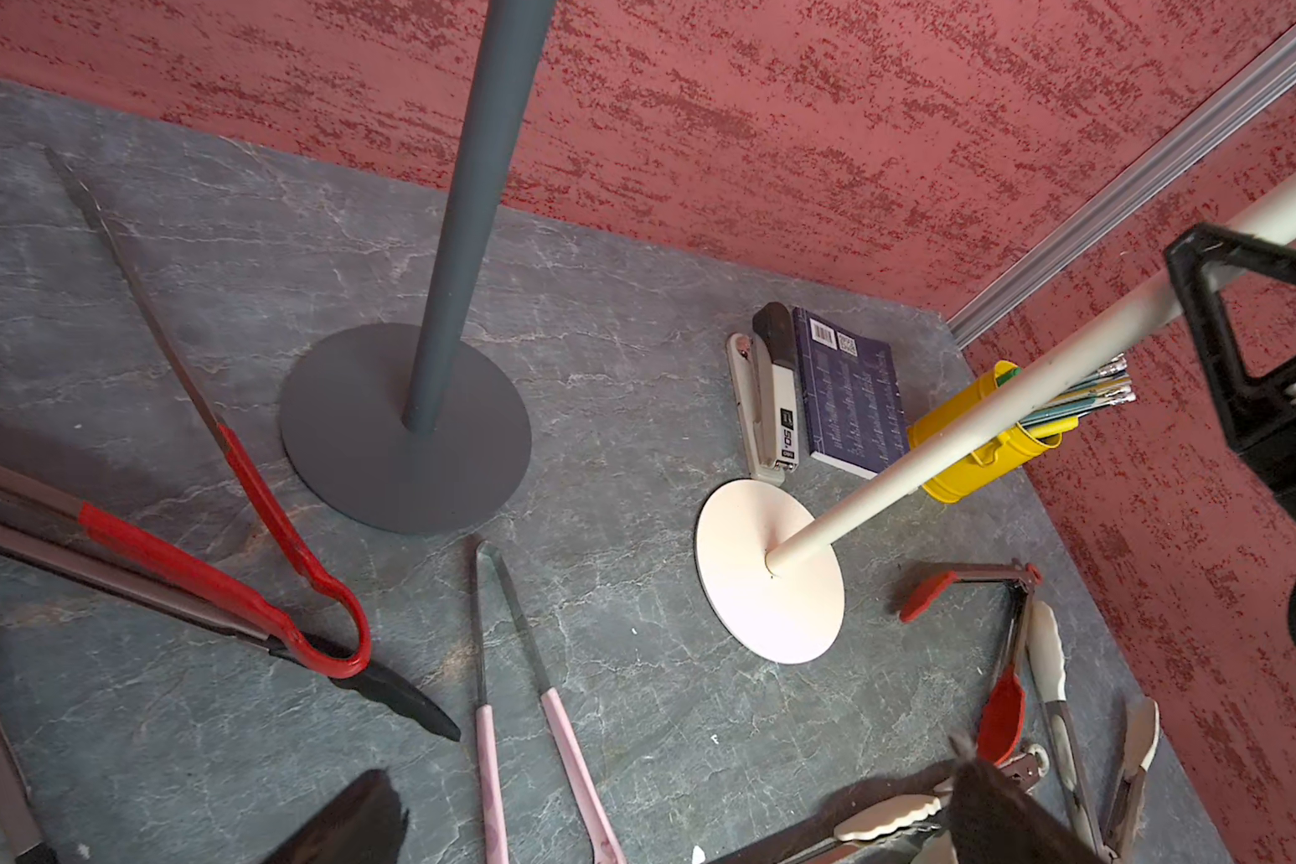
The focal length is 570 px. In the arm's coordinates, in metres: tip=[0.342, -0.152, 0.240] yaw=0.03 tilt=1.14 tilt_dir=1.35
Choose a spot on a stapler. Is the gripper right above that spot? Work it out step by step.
Stapler: pixel (768, 399)
Going straight down, the gripper lands at: (438, 855)
Offset right in the image ≈ 0.188 m
Offset up in the image ≈ 0.305 m
Image right, in the arm's axes = (cos(yaw), sin(yaw)) = (cos(0.03), sin(0.03)) = (1.000, 0.030)
Image up, in the arm's axes = (-sin(yaw), cos(yaw)) = (-0.030, 1.000)
Move = offset right × image right + offset up × image up = 0.188 × (1.000, 0.030) + 0.305 × (-0.030, 1.000) = (0.179, 0.311) m
New position = tip + move = (0.342, -0.152) + (0.179, 0.311) = (0.521, 0.159) m
Length of the move = √(0.179² + 0.311²) = 0.359 m
Lined up (within 0.02 m)? 0.359 ≥ 0.02, so no
